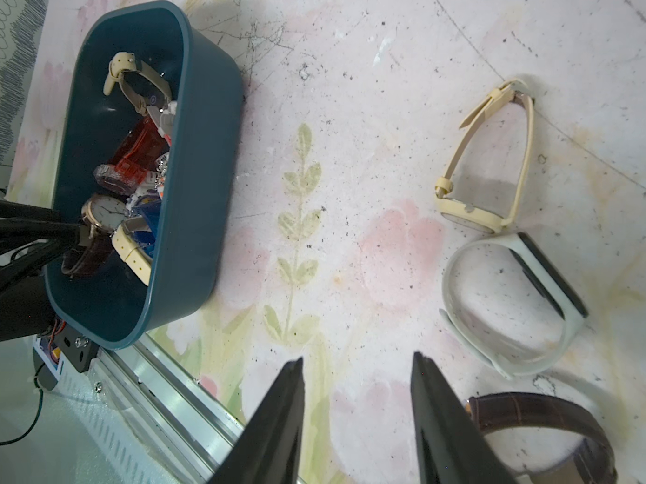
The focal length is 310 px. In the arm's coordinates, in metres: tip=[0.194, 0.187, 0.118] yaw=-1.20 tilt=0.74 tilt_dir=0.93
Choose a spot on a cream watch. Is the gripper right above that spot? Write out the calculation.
Cream watch: pixel (488, 167)
Where the gripper would land: (432, 312)
Gap right in the picture ≈ 0.036 m
Gap up in the picture ≈ 0.081 m
Picture right, in the arm's axes = (cos(yaw), sin(yaw)) = (cos(-1.20), sin(-1.20)) = (0.362, -0.932)
Picture up, in the arm's axes = (-sin(yaw), cos(yaw)) = (0.932, 0.362)
Move = gap right × picture right + gap up × picture up = 0.036 × (0.362, -0.932) + 0.081 × (0.932, 0.362) = (0.089, -0.004) m
Target = tip + move = (0.194, 0.187) + (0.089, -0.004) = (0.283, 0.183) m
Distance to move = √(0.089² + (-0.004)²) = 0.089 m
Lined up (within 0.02 m)? 0.089 ≥ 0.02, so no
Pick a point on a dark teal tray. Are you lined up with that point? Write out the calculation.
Dark teal tray: pixel (202, 197)
Where the gripper would land: (432, 312)
Gap right in the picture ≈ -0.165 m
Gap up in the picture ≈ 0.070 m
Picture right, in the arm's axes = (cos(yaw), sin(yaw)) = (cos(-1.20), sin(-1.20)) = (0.362, -0.932)
Picture up, in the arm's axes = (-sin(yaw), cos(yaw)) = (0.932, 0.362)
Move = gap right × picture right + gap up × picture up = -0.165 × (0.362, -0.932) + 0.070 × (0.932, 0.362) = (0.006, 0.179) m
Target = tip + move = (0.194, 0.187) + (0.006, 0.179) = (0.200, 0.366) m
Distance to move = √(0.006² + 0.179²) = 0.179 m
Lined up (within 0.02 m)? 0.179 ≥ 0.02, so no
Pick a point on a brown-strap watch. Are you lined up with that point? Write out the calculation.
Brown-strap watch: pixel (550, 418)
Where the gripper would land: (432, 312)
Gap right in the picture ≈ 0.057 m
Gap up in the picture ≈ -0.033 m
Picture right, in the arm's axes = (cos(yaw), sin(yaw)) = (cos(-1.20), sin(-1.20)) = (0.362, -0.932)
Picture up, in the arm's axes = (-sin(yaw), cos(yaw)) = (0.932, 0.362)
Move = gap right × picture right + gap up × picture up = 0.057 × (0.362, -0.932) + (-0.033) × (0.932, 0.362) = (-0.010, -0.065) m
Target = tip + move = (0.194, 0.187) + (-0.010, -0.065) = (0.184, 0.122) m
Distance to move = √((-0.010)² + (-0.065)²) = 0.066 m
Lined up (within 0.02 m)? 0.066 ≥ 0.02, so no
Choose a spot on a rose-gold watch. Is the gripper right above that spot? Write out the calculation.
Rose-gold watch: pixel (105, 210)
Where the gripper would land: (432, 312)
Gap right in the picture ≈ -0.283 m
Gap up in the picture ≈ 0.065 m
Picture right, in the arm's axes = (cos(yaw), sin(yaw)) = (cos(-1.20), sin(-1.20)) = (0.362, -0.932)
Picture up, in the arm's axes = (-sin(yaw), cos(yaw)) = (0.932, 0.362)
Move = gap right × picture right + gap up × picture up = -0.283 × (0.362, -0.932) + 0.065 × (0.932, 0.362) = (-0.042, 0.287) m
Target = tip + move = (0.194, 0.187) + (-0.042, 0.287) = (0.152, 0.474) m
Distance to move = √((-0.042)² + 0.287²) = 0.290 m
Lined up (within 0.02 m)? 0.290 ≥ 0.02, so no
